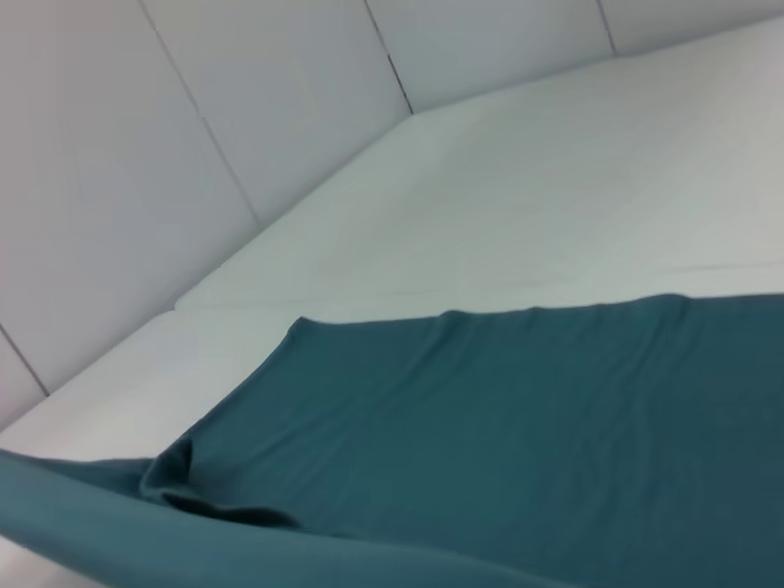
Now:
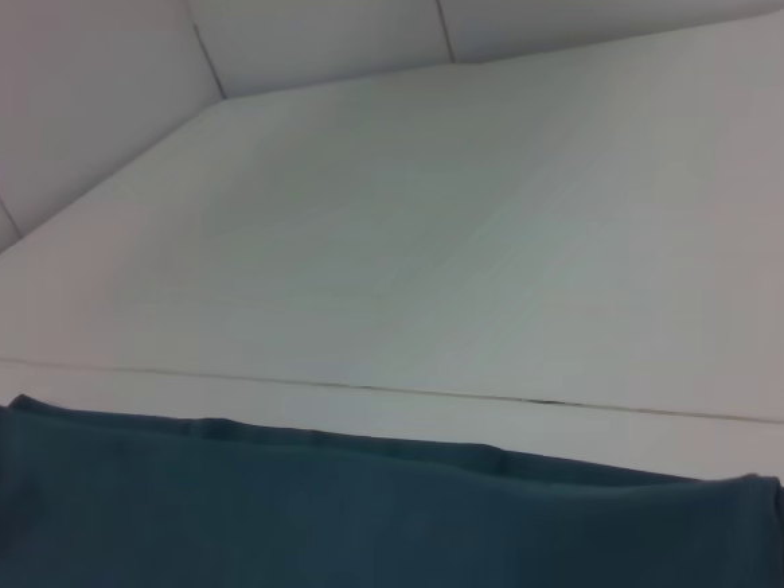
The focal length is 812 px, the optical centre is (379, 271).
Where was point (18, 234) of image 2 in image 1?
[260, 226]
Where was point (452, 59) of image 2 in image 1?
[614, 54]
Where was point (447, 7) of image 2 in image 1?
[608, 8]
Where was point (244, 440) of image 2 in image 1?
[478, 321]
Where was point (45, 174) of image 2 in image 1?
[280, 181]
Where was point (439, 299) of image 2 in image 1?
[621, 219]
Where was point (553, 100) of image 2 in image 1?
[710, 71]
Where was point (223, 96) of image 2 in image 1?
[411, 111]
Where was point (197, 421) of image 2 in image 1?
[439, 316]
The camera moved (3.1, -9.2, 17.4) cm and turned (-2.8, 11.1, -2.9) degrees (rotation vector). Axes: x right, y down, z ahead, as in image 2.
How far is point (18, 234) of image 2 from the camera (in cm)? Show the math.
In image 1: (260, 226)
Lens distortion: small
Without the rotation = (260, 226) rotated by (2.8, -11.1, 2.9) degrees = (95, 172)
Parallax in x = 95 - 18 = 77 px
Pixels from centre = 95 - 379 = -284 px
Depth = (focal length · move right - pixels from centre · move ahead) / parallax = (812 · 3.1 - (-284) · 17.4) / 77 = (2517.2 - (-4941.6)) / 77 = 7458.8 / 77 = 96.9 cm
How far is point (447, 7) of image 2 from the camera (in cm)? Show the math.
In image 1: (608, 8)
Lens distortion: small
Without the rotation = (608, 8) rotated by (2.8, -11.1, 2.9) degrees = (461, -18)
Parallax in y = -18 - 7 = -25 px
Pixels from centre = -18 - 271 = -289 px
Depth = (focal length · move down - pixels from centre · move ahead) / parallax = (812 · (-9.2) - (-289) · 17.4) / (-25) = (-7470.4 - (-5028.6)) / (-25) = -2441.8 / (-25) = 97.7 cm
